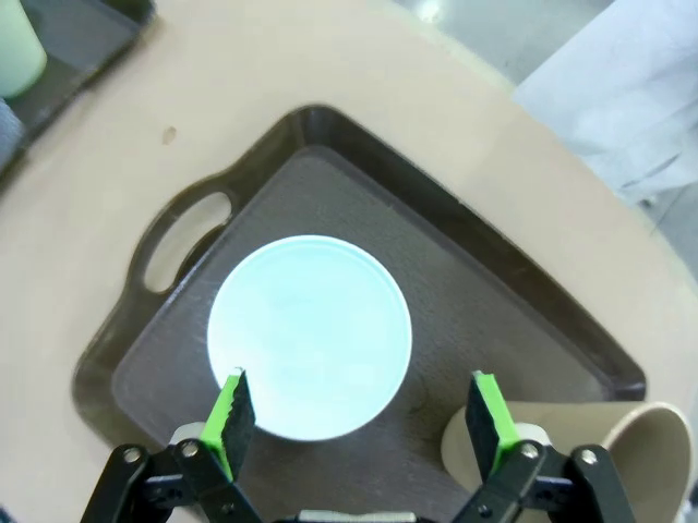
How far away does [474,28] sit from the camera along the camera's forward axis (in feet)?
3.97

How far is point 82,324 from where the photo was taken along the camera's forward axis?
238 mm

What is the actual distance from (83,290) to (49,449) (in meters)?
0.13

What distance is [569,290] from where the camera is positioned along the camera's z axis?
30.6 cm

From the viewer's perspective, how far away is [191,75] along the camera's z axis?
0.29 meters

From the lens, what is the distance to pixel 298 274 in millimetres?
220

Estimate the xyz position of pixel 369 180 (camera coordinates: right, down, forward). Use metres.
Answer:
(0.011, -0.067, 0.289)

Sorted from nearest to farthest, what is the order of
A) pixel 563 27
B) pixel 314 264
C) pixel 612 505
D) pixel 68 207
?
pixel 612 505, pixel 314 264, pixel 68 207, pixel 563 27

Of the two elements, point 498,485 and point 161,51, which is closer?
point 498,485

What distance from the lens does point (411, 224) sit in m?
0.29

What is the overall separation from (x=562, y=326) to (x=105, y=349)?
0.34 metres

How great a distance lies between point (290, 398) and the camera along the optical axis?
205 mm

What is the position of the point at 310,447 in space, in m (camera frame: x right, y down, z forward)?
(-0.030, 0.118, 0.245)

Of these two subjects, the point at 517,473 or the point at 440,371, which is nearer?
the point at 517,473

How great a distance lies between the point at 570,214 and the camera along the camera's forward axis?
323 mm

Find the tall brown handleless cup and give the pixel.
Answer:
(611, 447)

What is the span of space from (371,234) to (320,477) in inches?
6.83

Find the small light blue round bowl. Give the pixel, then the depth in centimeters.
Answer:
(311, 337), 21.7 centimeters

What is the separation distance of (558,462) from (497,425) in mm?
21
